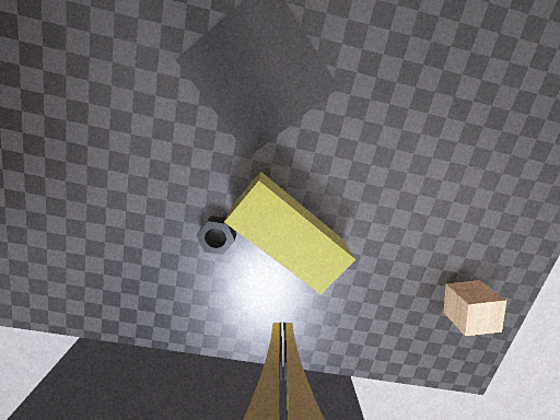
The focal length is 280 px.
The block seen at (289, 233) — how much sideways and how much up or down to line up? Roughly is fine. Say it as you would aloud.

One centimetre right and two centimetres up.

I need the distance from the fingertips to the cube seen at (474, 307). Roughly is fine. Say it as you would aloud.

Twenty-three centimetres.

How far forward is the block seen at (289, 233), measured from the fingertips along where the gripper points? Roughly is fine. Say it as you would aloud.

Ten centimetres.

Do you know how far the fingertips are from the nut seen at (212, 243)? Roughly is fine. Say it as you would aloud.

Fifteen centimetres.

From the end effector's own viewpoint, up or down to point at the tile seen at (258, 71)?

Up.

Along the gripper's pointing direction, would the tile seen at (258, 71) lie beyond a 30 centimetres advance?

Nope.

